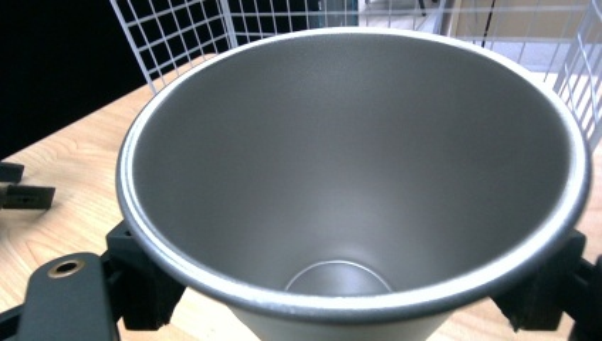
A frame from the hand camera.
Q: At what distance from the camera does the point at (98, 93) appear?
A: From the lens, the point at (98, 93) is about 0.898 meters away.
Q: At what distance from the camera does the point at (392, 40) appear?
A: From the lens, the point at (392, 40) is about 0.095 meters away.
Q: At what distance from the camera does the point at (375, 199) appear?
A: From the lens, the point at (375, 199) is about 0.128 meters away.
Q: At what distance from the camera does the point at (118, 50) appear?
A: From the lens, the point at (118, 50) is about 0.916 meters away.
Q: At what distance from the camera does the point at (278, 243) appear?
A: From the lens, the point at (278, 243) is about 0.132 meters away.
Q: At what distance from the camera does the point at (402, 101) appear?
A: From the lens, the point at (402, 101) is about 0.101 meters away.
Q: How far off is the point at (48, 233) from whoever took this picture?
A: The distance between the camera and the point at (48, 233) comes out to 0.295 meters.
